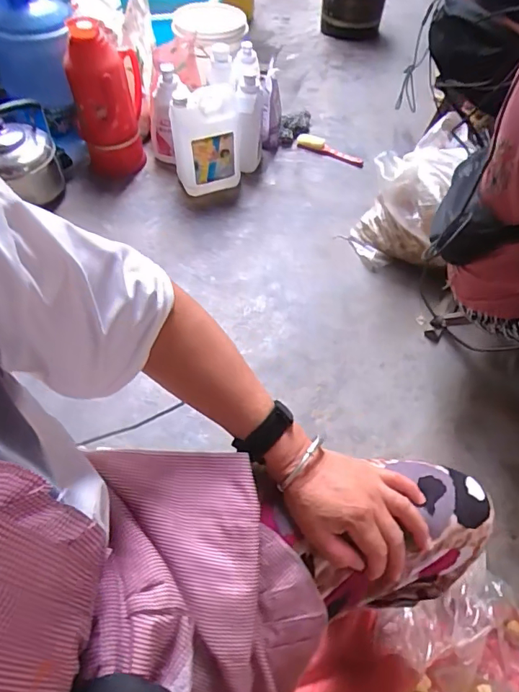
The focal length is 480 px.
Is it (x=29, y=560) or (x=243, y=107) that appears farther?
(x=243, y=107)

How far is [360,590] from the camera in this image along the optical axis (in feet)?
1.46

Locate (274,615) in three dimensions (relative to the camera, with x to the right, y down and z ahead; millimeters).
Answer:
(13, 233, 412)

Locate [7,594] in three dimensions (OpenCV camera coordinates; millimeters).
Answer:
(-125, 123, 237)

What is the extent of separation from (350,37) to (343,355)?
193.2 centimetres

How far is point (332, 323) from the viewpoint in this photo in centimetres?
112.5

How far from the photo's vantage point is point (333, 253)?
1.29 m

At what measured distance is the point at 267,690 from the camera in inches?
15.63

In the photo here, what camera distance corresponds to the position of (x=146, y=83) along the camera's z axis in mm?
1495

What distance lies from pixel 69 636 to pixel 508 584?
29.91 inches

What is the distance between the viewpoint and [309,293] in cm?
119.2

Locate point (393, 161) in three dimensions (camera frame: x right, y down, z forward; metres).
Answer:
(0.324, -0.444, 1.151)

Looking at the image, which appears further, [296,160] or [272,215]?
[296,160]

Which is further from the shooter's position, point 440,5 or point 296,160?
point 296,160

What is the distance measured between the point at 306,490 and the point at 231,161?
1.19 meters

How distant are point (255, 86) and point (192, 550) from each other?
1335mm

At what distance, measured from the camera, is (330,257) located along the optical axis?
4.192 ft

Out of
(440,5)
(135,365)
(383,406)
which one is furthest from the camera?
(440,5)

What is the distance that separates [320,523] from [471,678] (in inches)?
20.11

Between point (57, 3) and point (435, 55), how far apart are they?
1.05 m

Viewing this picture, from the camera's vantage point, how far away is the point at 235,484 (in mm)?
416

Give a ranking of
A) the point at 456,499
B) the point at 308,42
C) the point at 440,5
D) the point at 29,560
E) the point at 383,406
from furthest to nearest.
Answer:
the point at 308,42 > the point at 440,5 > the point at 383,406 > the point at 456,499 > the point at 29,560

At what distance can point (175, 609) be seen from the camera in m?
0.35
